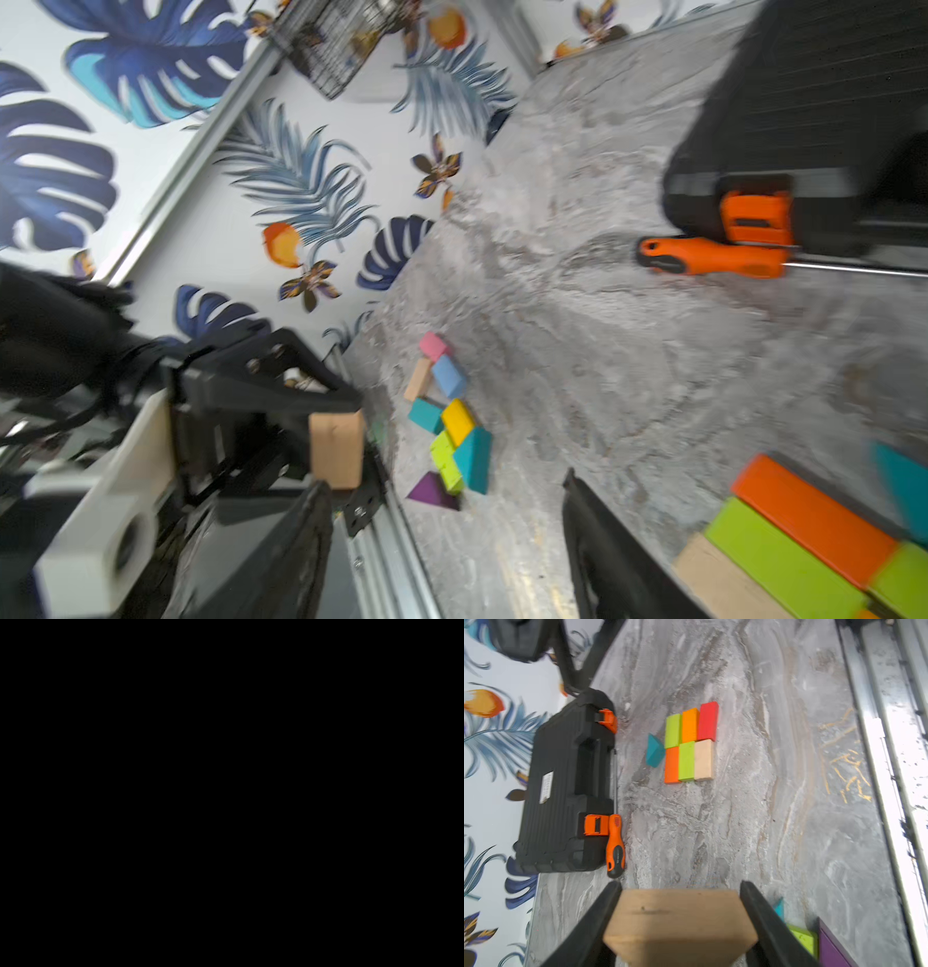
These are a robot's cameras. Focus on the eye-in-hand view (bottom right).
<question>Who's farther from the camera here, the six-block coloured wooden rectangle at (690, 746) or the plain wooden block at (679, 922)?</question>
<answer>The six-block coloured wooden rectangle is deeper.</answer>
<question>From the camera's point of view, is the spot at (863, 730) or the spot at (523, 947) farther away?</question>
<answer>That's the spot at (523, 947).</answer>
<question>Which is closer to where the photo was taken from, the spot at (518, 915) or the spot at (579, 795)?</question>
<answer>Pretty sure it's the spot at (579, 795).</answer>
